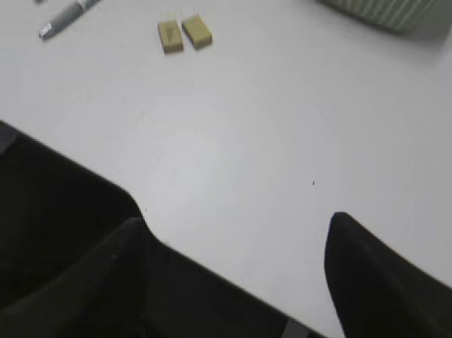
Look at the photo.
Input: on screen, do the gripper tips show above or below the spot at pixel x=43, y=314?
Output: above
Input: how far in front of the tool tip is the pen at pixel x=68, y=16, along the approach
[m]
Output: about 0.34 metres
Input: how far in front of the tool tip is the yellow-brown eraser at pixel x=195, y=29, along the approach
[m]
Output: about 0.33 metres
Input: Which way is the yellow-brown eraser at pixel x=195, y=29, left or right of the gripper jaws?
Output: left
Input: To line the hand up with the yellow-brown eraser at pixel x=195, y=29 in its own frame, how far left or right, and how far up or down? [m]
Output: 0.04 metres to the left and 0.04 metres up
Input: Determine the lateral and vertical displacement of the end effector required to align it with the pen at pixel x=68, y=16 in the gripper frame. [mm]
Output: 177 millimetres to the left and 54 millimetres up
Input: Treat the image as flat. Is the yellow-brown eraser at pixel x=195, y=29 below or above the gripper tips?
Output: above
